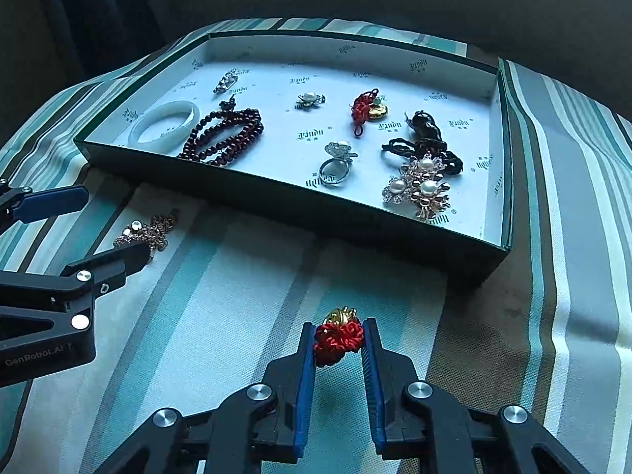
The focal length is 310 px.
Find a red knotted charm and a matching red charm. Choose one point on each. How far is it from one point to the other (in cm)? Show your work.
Red knotted charm: at (337, 342), depth ≈ 10.9 cm
Matching red charm: at (363, 108), depth ≈ 21.6 cm
Difference across the image ≈ 14.3 cm
Depth difference = 21.6 − 10.9 = 10.7 cm
Straight-line distance = √(difference across the image² + depth difference²) = √(14.3² + 10.7²) = 17.9 cm
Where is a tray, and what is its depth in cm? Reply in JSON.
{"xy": [295, 212], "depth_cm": 15.9}
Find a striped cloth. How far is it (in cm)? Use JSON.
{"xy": [214, 321], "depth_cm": 14.5}
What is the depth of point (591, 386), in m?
0.117
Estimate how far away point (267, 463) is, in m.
0.111
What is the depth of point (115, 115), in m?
0.220
